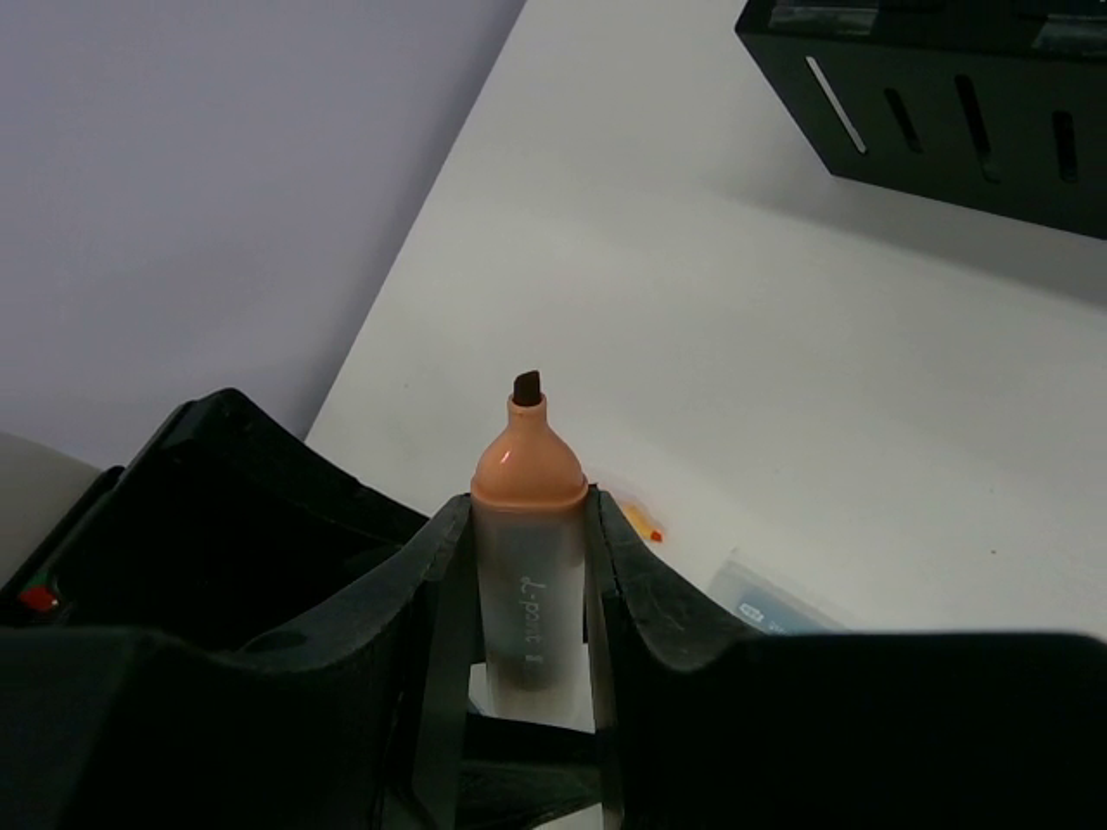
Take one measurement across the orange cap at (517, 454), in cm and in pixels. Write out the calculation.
Physical span ~ 1.8 cm
Opposite edges: (474, 475), (557, 436)
Span in the image = sqrt((557 - 474)**2 + (475 - 436)**2) = 92 px
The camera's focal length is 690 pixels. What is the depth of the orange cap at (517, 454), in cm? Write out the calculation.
Distance = focal length * physical span / span in the image = 690 * 1.8 / 92 = 13.5 cm
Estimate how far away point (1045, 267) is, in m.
0.30
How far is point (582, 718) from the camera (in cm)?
18.0
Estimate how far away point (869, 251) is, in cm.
35.7
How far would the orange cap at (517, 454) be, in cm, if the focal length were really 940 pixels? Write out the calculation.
Distance = focal length * physical span / span in the image = 940 * 1.8 / 92 = 18.4 cm
